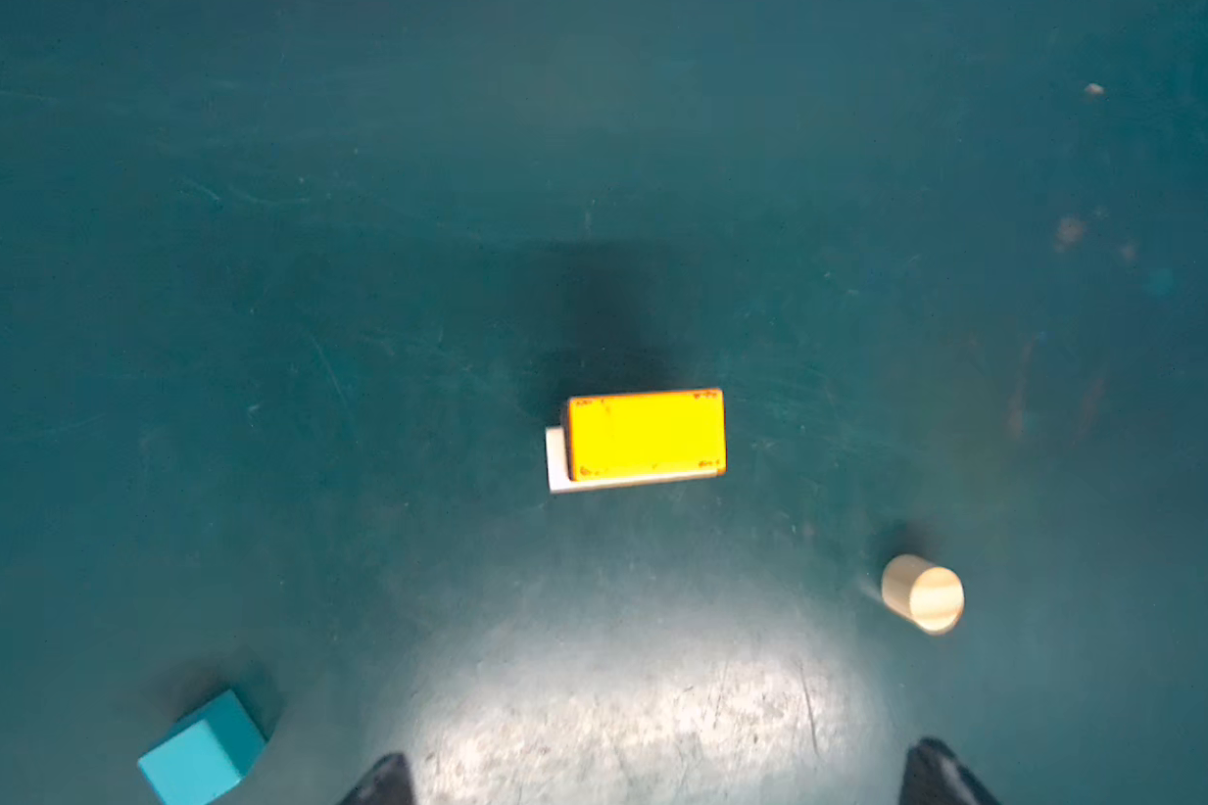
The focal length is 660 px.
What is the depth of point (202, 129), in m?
0.290
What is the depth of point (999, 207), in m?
0.368
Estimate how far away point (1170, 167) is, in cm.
38.8
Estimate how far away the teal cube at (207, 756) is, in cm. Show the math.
True size ~ 3.5 cm
Edge pixels: (182, 718), (230, 791)
Size in the image = sqrt((230 - 182)**2 + (791 - 718)**2) = 87 px
Depth = focal length * true size / size in the image = 660 * 3.5 / 87 = 26.6 cm
